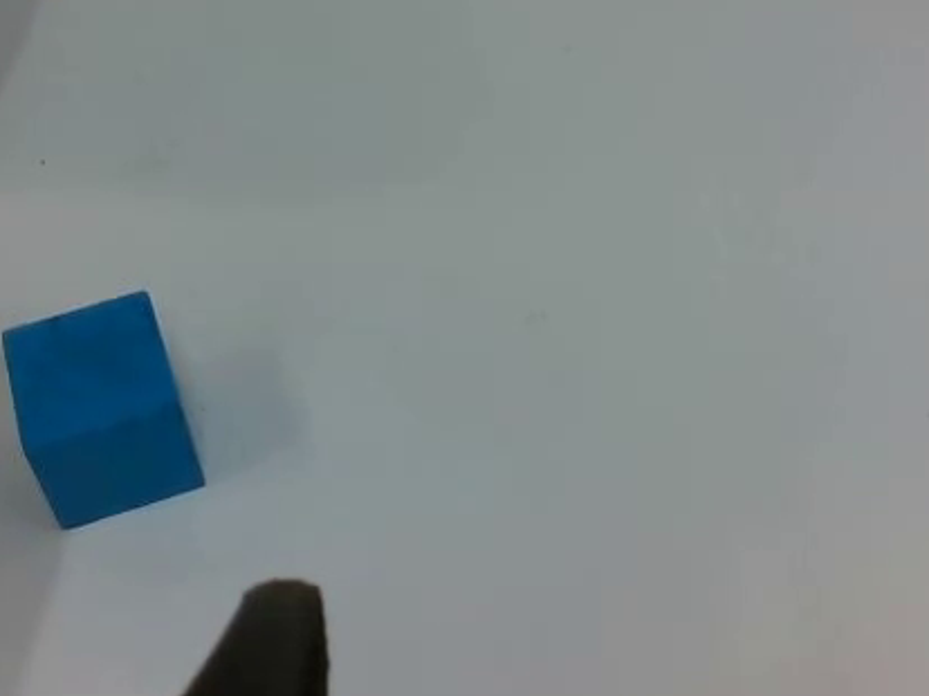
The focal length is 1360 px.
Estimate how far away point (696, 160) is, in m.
0.54
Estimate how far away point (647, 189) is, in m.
0.53
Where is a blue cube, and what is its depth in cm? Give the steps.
Pixel: (104, 411)
Edges: (68, 313), (128, 510)
Span in pixels = sqrt((128 - 68)**2 + (510 - 313)**2) = 206 px
Actual span ~ 6.7 cm
Distance = focal length * actual span / span in pixels = 1360 * 6.7 / 206 = 44.2 cm
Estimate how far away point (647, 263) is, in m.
0.50
